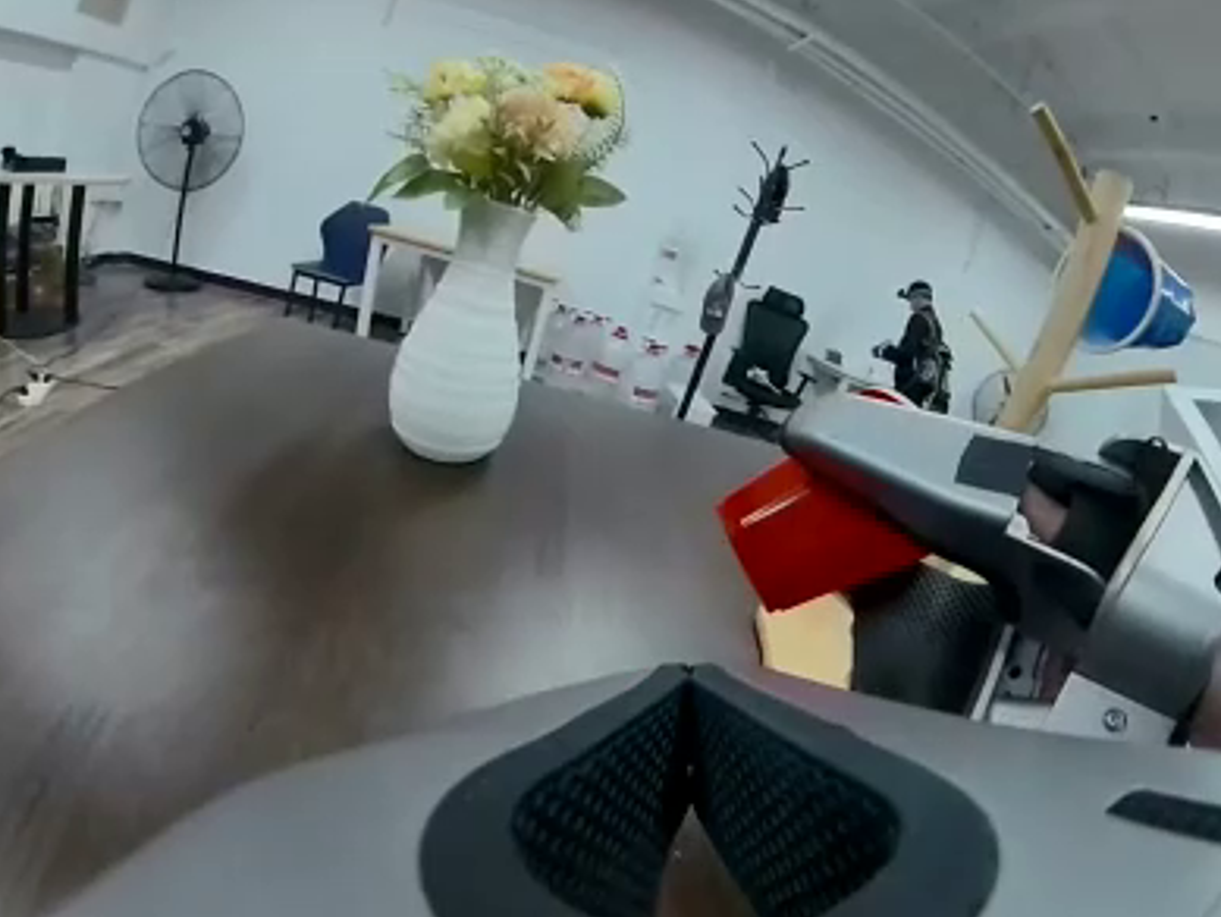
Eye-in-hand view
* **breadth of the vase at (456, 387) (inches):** 3.1
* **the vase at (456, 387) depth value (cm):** 32.1
